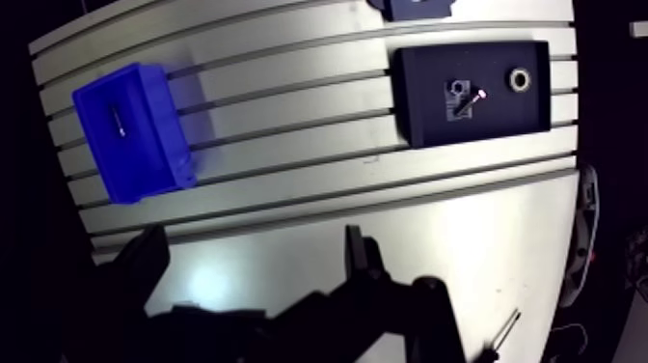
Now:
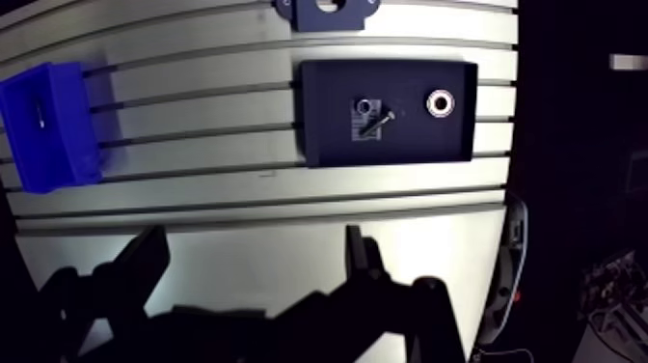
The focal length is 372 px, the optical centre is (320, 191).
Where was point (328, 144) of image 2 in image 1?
[426, 125]
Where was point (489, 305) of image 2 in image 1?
[569, 267]
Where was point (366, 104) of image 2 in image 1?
[459, 85]
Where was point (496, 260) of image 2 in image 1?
[573, 224]
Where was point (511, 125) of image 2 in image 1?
[576, 95]
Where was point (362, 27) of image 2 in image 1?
[449, 14]
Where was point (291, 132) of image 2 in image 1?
[390, 117]
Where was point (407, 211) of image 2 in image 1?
[497, 184]
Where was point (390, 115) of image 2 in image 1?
[480, 94]
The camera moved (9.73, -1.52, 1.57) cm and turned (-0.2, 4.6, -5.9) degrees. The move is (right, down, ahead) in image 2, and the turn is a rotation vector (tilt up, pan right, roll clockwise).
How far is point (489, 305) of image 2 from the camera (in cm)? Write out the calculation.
Match in image 1: (569, 267)
Lens distortion: too large to triangulate
Depth ≈ 56.9 cm
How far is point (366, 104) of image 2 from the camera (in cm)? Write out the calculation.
Match in image 1: (459, 85)
Lens distortion: too large to triangulate
Depth ≈ 42.8 cm
